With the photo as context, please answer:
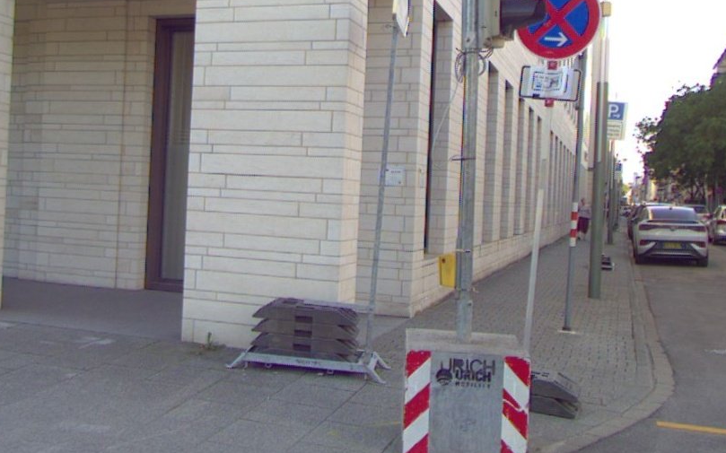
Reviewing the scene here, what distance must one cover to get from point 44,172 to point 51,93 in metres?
1.01

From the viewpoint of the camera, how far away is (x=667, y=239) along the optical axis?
82.9 ft

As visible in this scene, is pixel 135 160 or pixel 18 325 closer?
pixel 18 325

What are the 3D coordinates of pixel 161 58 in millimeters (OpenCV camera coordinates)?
(-2676, -2134, 11365)

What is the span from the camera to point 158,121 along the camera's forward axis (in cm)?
1142

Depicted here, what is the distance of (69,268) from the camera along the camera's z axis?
11.3m

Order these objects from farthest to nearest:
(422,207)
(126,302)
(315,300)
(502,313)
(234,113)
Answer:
(422,207) → (502,313) → (126,302) → (234,113) → (315,300)

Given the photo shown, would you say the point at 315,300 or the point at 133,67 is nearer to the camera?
the point at 315,300

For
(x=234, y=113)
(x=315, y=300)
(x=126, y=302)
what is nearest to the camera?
(x=315, y=300)

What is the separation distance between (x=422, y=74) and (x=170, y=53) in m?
3.53

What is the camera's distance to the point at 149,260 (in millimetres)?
11436

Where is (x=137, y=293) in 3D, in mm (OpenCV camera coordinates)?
(-2743, 784, 10534)

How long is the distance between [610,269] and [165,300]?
12030 millimetres

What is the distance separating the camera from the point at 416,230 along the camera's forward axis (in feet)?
34.9

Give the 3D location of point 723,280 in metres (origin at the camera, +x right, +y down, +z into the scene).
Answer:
(7.27, 1.02, 19.21)

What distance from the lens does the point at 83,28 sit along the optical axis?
36.6ft

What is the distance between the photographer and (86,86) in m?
11.2

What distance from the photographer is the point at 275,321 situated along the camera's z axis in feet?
23.0

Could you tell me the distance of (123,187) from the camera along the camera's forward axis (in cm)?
1114

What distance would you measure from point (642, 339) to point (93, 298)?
6.30 meters

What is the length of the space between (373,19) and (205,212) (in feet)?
11.9

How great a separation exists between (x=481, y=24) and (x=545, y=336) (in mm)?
4559

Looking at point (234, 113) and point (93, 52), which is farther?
point (93, 52)
